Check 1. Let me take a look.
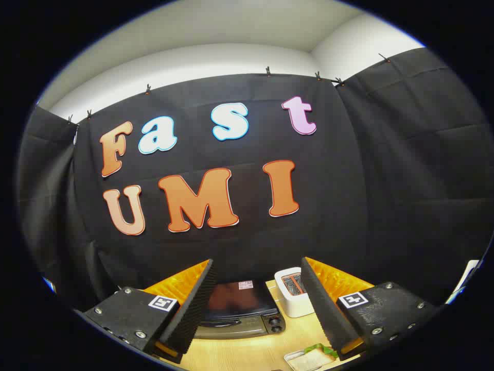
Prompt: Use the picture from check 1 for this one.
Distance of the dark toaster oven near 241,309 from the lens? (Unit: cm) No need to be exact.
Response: 33 cm.

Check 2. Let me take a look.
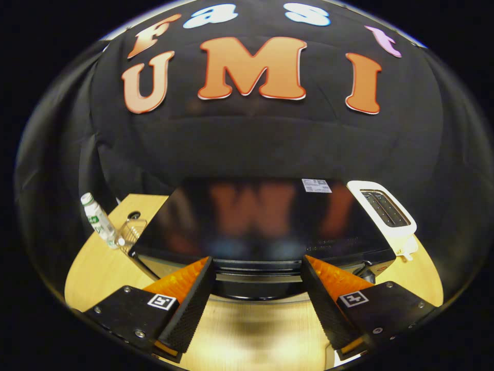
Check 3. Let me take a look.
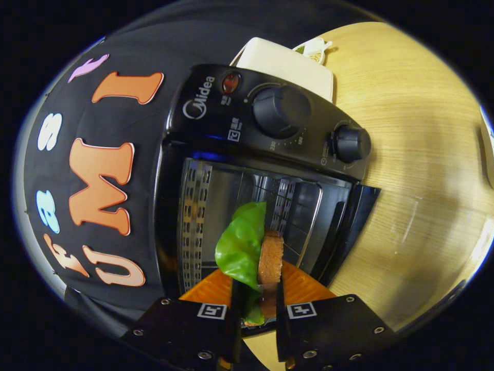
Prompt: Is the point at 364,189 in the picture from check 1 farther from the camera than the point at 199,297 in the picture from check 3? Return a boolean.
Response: True

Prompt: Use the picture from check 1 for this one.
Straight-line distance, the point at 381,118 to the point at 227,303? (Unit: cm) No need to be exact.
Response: 121 cm.

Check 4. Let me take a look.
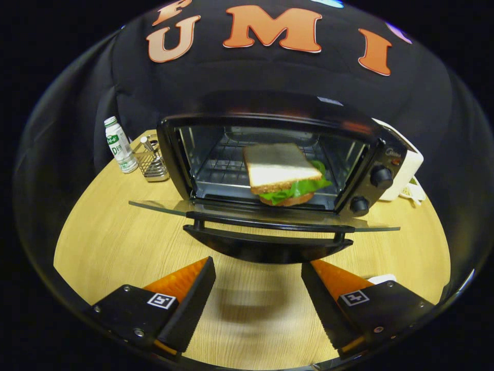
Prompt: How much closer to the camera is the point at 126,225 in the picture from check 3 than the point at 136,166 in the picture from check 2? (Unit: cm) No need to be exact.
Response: 20 cm.

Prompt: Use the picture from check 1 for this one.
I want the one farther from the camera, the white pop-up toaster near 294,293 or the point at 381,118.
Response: The point at 381,118.

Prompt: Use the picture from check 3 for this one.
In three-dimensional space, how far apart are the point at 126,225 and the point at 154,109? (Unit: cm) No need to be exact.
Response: 46 cm.

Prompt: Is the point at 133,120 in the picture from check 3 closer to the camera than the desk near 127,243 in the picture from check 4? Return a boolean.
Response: False

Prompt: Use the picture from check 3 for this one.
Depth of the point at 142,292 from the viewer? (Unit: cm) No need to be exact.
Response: 54 cm.

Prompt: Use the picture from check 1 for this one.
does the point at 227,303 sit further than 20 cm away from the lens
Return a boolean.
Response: True

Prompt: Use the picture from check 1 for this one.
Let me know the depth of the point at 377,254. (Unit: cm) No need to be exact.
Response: 69 cm.

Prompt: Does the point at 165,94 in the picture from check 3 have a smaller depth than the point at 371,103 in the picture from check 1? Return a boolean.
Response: True

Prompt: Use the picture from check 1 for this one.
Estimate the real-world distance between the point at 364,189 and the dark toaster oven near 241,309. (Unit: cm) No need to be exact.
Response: 93 cm.

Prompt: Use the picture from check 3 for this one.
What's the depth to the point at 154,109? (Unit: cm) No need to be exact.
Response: 43 cm.

